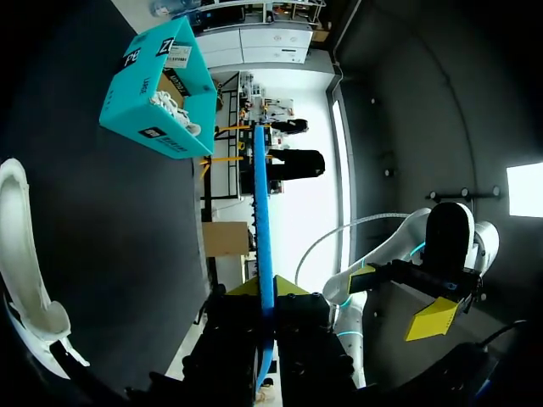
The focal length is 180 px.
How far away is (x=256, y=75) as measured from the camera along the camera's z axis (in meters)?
2.674

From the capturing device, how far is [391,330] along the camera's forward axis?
217.1 centimetres

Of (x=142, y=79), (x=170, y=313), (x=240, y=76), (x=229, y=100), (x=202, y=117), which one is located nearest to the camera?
(x=142, y=79)

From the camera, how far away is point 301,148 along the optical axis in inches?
125.85

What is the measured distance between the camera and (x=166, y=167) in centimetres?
53.3

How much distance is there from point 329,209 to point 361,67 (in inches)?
123.33

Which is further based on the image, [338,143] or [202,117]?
[338,143]

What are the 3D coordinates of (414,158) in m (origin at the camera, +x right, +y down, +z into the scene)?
(2.204, -0.747, 1.996)

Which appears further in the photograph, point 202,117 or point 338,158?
point 338,158

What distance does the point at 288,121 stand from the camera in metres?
2.436

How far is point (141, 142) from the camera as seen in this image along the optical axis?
35.8cm

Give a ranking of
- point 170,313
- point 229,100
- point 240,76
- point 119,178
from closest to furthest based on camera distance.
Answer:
1. point 119,178
2. point 170,313
3. point 240,76
4. point 229,100

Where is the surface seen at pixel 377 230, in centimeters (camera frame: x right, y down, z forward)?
(202.4, 41.7, 290.5)

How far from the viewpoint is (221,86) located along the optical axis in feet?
9.220

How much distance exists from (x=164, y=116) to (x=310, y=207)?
309.6cm

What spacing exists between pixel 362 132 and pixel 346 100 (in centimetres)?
73.9

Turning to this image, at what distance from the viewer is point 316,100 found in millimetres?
3242

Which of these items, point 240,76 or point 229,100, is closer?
point 240,76

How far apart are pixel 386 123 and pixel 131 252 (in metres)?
3.685

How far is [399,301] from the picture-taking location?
218.8 centimetres

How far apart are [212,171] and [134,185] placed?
9.761 ft

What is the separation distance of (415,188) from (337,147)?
5.546 ft

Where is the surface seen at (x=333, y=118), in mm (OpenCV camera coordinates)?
(1301, -1848, 3201)
